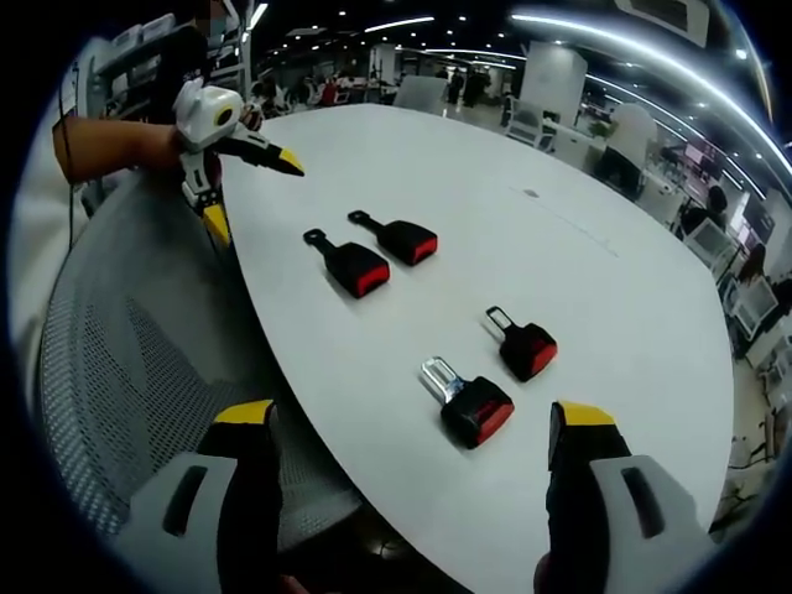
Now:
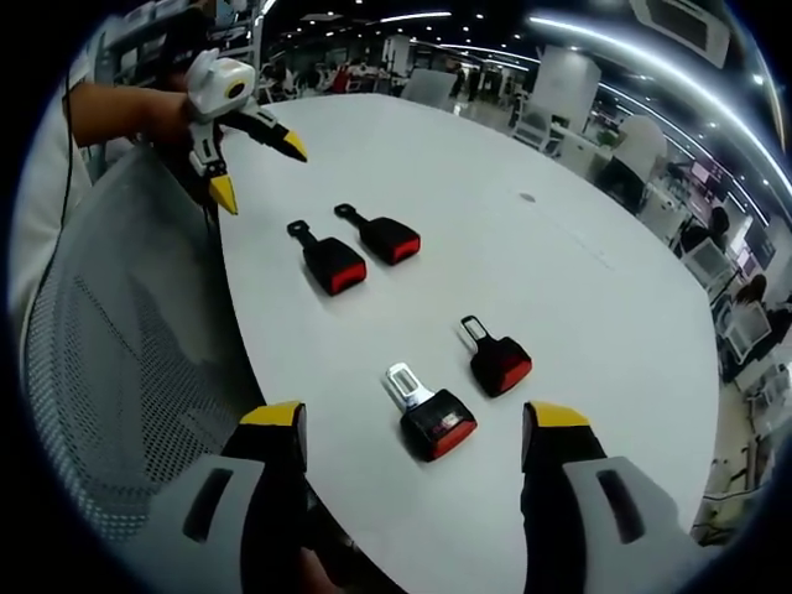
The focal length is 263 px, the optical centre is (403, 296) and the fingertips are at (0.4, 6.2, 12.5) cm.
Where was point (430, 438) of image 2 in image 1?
[475, 423]
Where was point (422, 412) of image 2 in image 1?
[463, 400]
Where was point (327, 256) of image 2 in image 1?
[347, 261]
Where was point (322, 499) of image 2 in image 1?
[368, 499]
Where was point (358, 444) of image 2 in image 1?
[400, 438]
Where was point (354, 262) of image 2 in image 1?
[377, 265]
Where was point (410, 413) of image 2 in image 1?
[451, 402]
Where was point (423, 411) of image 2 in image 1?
[464, 398]
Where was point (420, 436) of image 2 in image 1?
[463, 423]
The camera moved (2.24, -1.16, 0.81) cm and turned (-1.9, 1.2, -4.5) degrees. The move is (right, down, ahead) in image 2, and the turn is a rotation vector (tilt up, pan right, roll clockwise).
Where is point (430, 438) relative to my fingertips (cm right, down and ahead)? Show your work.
Same point in image 1: (475, 423)
Lens distortion: too large to triangulate
Depth ≈ 18.0 cm
Right of the camera ≈ 2.1 cm
Down from the camera ≈ 10.8 cm
Offset = (right, down, depth) - fingertips = (2.1, 10.8, 18.0) - (0.4, 6.2, 12.5) = (1.7, 4.6, 5.5) cm
Would closing now pinch that exact spot? no
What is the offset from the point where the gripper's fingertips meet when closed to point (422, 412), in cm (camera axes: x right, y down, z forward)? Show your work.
Same point in image 1: (463, 400)
Lens distortion: too large to triangulate
Depth ≈ 19.6 cm
Right of the camera ≈ 1.5 cm
Down from the camera ≈ 9.3 cm
Offset = (right, down, depth) - fingertips = (1.5, 9.3, 19.6) - (0.4, 6.2, 12.5) = (1.1, 3.1, 7.1) cm
Would closing now pinch that exact spot? no
